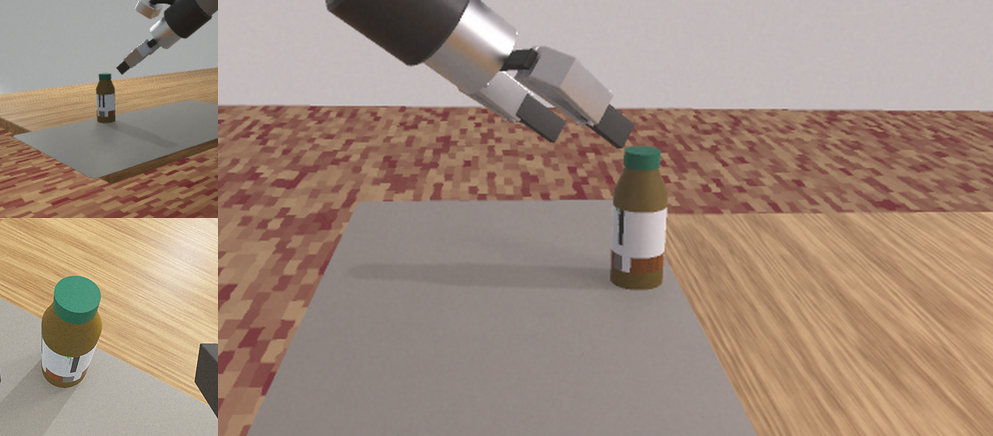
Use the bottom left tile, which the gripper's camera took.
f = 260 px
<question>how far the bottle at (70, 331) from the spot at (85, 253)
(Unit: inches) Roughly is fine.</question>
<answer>approximately 8 in</answer>
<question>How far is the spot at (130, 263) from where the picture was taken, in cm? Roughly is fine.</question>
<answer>approximately 36 cm</answer>
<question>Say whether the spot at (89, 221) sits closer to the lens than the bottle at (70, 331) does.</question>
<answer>no</answer>
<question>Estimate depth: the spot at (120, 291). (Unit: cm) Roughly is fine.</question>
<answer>approximately 33 cm</answer>
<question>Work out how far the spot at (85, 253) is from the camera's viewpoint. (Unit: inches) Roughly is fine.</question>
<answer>approximately 14 in</answer>
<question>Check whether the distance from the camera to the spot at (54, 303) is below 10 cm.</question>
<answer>no</answer>
